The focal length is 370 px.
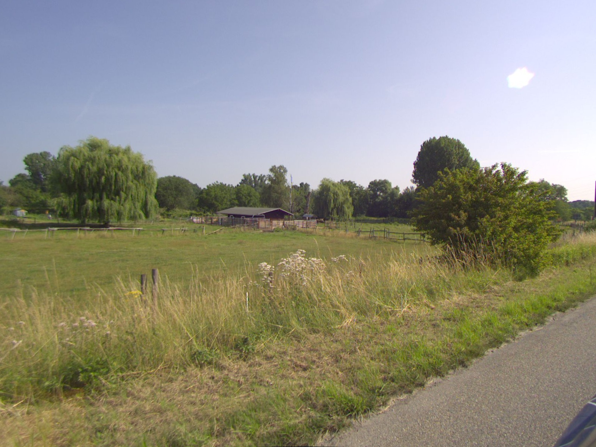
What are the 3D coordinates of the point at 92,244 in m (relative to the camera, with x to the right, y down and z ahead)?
(-19.31, 1.92, 35.01)

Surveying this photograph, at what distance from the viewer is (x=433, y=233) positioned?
12.4m

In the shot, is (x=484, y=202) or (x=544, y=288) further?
(x=484, y=202)

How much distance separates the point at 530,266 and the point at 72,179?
194 feet

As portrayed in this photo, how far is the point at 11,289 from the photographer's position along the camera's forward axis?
1454 centimetres

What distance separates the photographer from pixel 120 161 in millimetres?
54379

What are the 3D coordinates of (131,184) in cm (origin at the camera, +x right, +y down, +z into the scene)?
(-2472, -561, 5519)

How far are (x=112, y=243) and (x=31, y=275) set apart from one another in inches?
779

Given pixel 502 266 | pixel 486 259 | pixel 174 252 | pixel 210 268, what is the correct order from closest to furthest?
pixel 502 266 < pixel 486 259 < pixel 210 268 < pixel 174 252

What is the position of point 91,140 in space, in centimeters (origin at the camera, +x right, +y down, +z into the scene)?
(-3097, -1197, 5571)

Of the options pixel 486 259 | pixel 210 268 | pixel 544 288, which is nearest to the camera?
pixel 544 288

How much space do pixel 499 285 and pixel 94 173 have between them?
56154mm

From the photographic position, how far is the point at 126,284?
1601 cm

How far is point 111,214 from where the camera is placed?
5340 centimetres

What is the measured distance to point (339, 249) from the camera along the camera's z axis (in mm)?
32631

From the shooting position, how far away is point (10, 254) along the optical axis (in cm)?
2578

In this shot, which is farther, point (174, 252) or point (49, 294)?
point (174, 252)

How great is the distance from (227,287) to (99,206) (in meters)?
46.8

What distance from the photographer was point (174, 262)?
2286 cm

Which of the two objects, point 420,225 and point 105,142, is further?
point 105,142

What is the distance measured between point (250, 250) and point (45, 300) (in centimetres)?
1946

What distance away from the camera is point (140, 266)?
19.5m

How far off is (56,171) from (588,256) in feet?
196
